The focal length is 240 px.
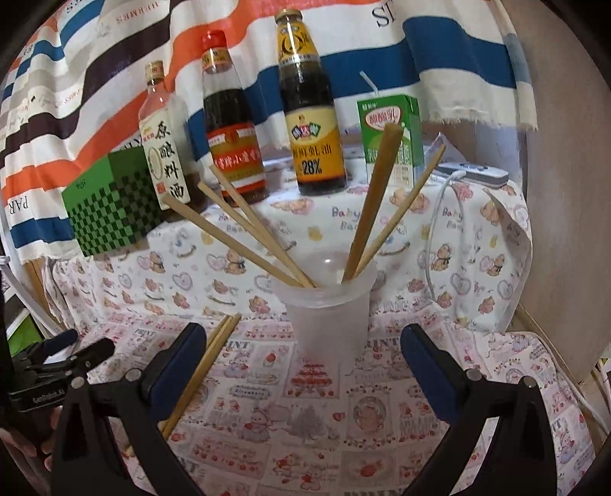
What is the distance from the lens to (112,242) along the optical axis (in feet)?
0.85

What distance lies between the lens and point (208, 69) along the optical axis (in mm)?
202

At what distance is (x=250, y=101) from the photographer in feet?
0.86

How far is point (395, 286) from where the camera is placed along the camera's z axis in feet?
0.92

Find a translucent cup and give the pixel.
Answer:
(328, 324)

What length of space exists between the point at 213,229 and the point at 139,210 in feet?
0.67

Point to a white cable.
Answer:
[429,242]

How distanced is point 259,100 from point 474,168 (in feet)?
0.95

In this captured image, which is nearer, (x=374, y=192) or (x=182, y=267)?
(x=374, y=192)

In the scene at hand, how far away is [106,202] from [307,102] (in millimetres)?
287

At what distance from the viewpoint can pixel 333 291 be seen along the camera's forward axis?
17.0 centimetres

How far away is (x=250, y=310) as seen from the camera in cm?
31.9

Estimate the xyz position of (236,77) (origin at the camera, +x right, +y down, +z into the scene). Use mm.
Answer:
(-84, -228, 221)

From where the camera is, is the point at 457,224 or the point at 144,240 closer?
the point at 457,224

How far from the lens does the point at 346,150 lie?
1.086ft

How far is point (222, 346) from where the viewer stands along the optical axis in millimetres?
266

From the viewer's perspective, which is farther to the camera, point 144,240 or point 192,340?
point 144,240

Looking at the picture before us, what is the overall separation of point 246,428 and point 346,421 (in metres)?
0.09

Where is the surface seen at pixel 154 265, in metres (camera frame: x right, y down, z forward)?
(-0.223, 0.011, 0.297)
